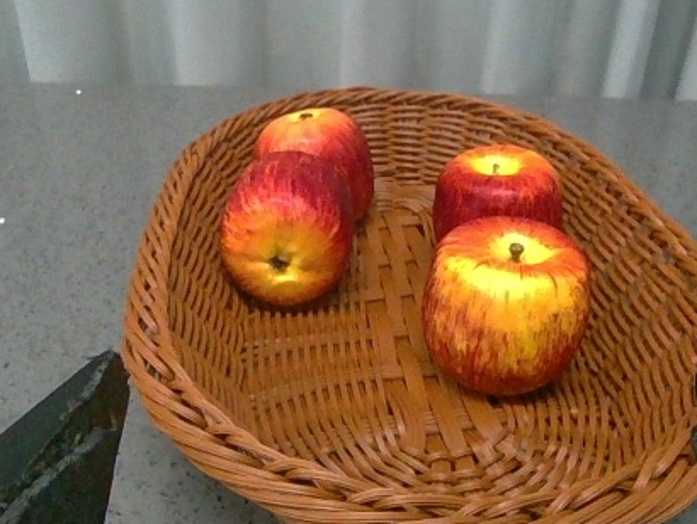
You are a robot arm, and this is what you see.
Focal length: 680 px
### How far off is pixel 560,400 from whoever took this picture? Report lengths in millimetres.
286 millimetres

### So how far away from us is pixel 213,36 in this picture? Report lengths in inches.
25 inches

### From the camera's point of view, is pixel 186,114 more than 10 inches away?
Yes

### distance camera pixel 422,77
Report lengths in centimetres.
69 centimetres

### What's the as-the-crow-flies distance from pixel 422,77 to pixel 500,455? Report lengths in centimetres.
50 centimetres

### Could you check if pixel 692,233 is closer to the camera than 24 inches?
Yes

